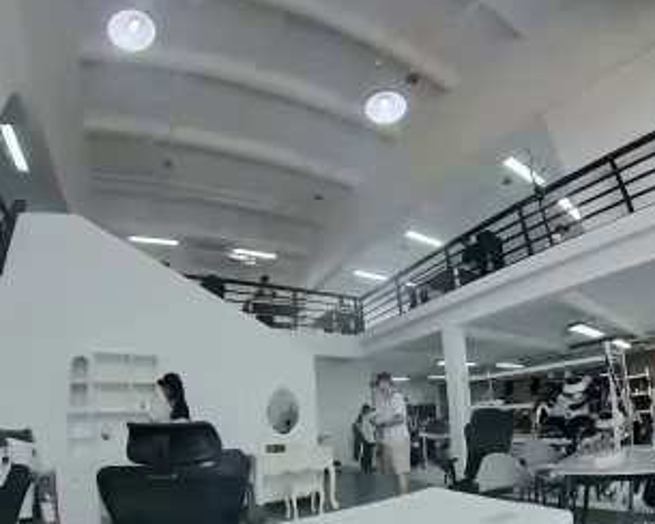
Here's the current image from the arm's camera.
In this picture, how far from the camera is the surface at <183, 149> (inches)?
Approximately 254.6 in.
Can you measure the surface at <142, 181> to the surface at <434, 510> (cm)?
Roughly 815.4 cm in a straight line.
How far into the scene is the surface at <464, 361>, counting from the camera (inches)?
I'd estimate 172.5 in.
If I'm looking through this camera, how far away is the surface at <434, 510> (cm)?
The camera is 36.9 cm from the surface at <434, 510>.
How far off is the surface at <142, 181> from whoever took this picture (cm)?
696.7 cm, roughly.
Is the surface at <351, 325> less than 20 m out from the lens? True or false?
true
